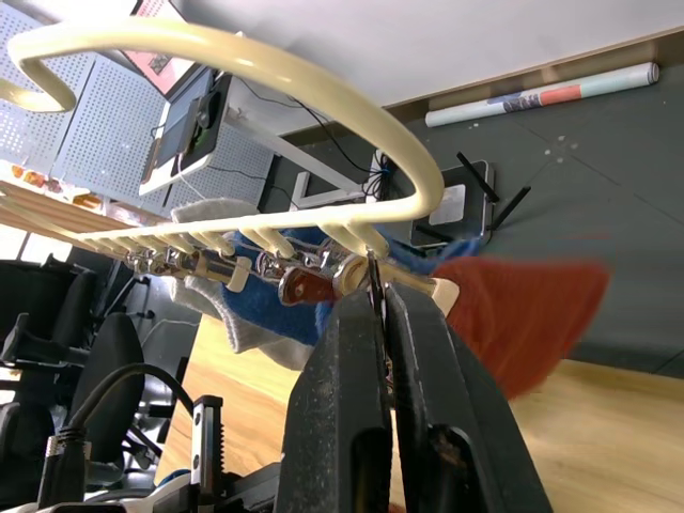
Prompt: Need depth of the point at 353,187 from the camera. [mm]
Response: Looks like 1400 millimeters.

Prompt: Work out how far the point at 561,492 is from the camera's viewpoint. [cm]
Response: Looks like 25.3 centimeters.

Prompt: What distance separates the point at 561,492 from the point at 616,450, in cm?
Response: About 4.2 centimeters, straight-line.

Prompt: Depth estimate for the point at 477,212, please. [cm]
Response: It's 104.8 centimeters away.

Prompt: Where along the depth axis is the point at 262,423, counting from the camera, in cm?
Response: Somewhere near 47.0 centimeters.

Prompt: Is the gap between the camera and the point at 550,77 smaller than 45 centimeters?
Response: no

